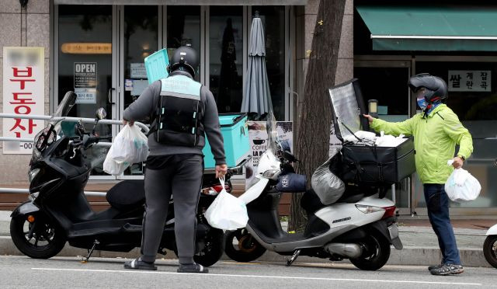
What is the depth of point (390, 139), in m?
17.266
